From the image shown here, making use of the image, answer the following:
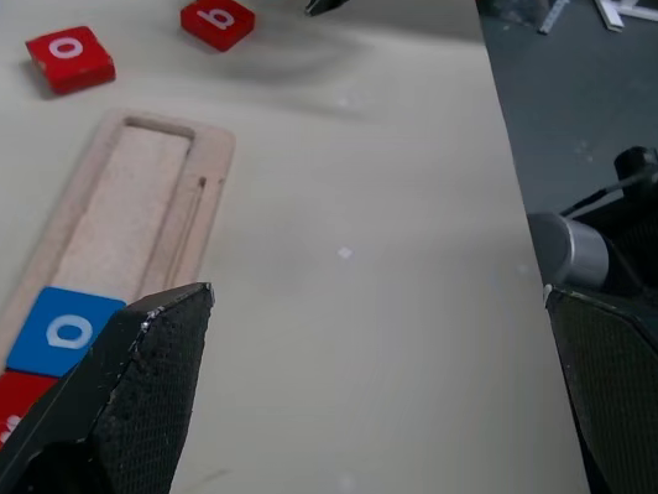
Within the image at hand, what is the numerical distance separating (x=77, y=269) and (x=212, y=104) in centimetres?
10.2

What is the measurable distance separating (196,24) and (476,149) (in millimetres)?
160

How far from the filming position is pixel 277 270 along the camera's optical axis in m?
0.196

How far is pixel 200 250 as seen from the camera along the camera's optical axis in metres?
0.192

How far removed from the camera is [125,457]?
0.204 ft

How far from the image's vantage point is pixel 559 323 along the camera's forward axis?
97mm

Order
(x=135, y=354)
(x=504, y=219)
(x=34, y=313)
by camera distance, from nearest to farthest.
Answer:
1. (x=135, y=354)
2. (x=34, y=313)
3. (x=504, y=219)

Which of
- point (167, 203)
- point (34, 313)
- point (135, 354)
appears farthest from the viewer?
point (167, 203)

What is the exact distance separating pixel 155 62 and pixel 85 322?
0.140 m

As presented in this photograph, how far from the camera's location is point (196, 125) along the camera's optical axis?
0.221 meters

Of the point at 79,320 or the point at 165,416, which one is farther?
the point at 79,320

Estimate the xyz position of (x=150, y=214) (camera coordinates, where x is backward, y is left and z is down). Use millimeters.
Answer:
(-193, 70, -13)

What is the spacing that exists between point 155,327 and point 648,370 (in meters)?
0.073

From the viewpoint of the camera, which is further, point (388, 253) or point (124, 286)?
point (388, 253)

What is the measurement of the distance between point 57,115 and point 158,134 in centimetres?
4.7

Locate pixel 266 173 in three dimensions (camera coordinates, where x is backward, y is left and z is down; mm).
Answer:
(-220, 28, -32)

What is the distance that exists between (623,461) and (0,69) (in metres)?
0.272

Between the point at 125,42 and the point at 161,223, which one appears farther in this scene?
the point at 125,42

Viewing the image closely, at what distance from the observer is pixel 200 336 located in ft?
0.312

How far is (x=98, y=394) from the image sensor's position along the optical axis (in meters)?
0.060

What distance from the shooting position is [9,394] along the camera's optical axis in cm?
14.9

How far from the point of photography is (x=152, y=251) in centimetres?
18.5

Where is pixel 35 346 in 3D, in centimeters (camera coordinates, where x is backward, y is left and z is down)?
(-15.8, 9.6, 3.2)
